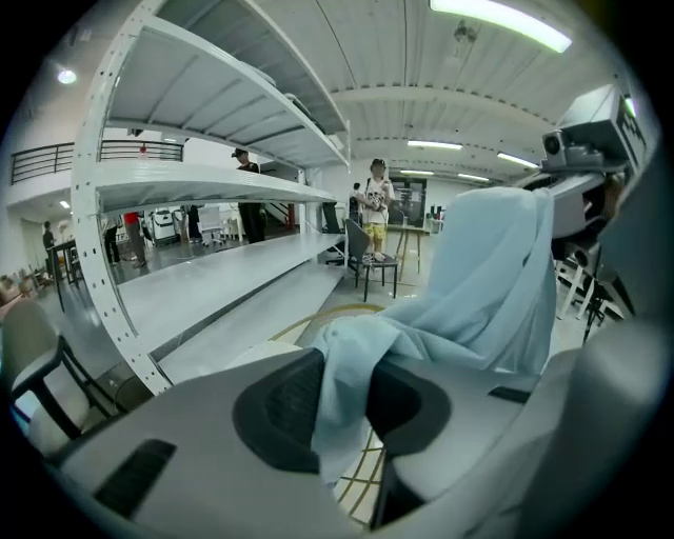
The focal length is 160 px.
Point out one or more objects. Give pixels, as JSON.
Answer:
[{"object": "railed mezzanine", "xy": [53, 162]}]

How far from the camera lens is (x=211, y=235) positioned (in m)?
3.06

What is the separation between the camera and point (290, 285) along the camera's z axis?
1.56 meters

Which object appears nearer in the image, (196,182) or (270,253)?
(196,182)

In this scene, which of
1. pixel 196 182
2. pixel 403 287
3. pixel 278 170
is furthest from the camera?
pixel 278 170

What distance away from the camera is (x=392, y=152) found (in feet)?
14.20

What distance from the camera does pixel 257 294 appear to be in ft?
4.50

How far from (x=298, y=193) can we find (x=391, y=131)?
12.951 ft

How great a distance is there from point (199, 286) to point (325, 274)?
1460 millimetres

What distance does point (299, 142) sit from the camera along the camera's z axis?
1.00 metres

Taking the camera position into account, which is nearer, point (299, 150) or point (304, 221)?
point (299, 150)

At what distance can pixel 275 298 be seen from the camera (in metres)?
1.32

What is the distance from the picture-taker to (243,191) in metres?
0.61

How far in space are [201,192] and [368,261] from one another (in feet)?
4.36

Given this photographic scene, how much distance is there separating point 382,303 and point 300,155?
5.499 feet

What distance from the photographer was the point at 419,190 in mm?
5301

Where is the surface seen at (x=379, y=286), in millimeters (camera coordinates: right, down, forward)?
(549, 260, 1933)

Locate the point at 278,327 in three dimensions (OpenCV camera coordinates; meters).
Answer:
(-0.377, 0.410, 0.978)
